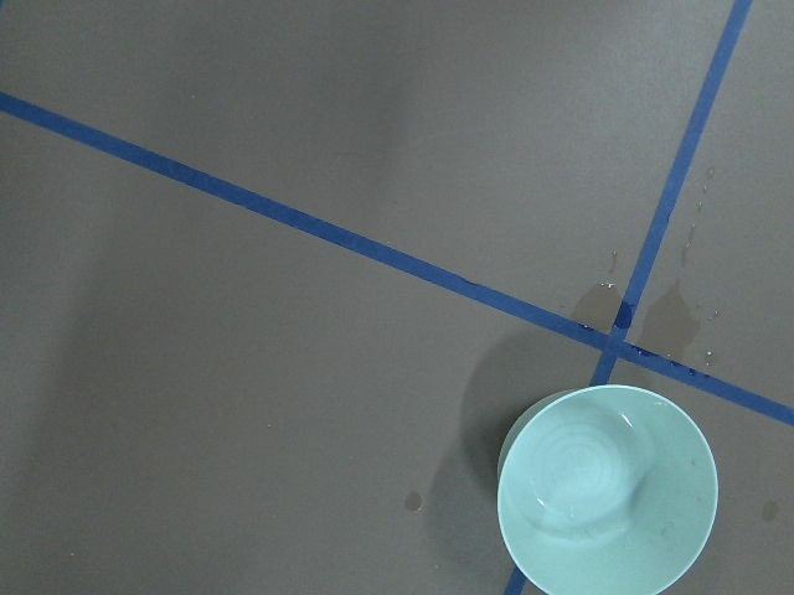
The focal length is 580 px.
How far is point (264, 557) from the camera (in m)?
0.338
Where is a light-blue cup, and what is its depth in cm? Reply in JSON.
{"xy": [608, 498], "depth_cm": 34.1}
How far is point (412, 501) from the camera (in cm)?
34.1
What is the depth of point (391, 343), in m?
0.337
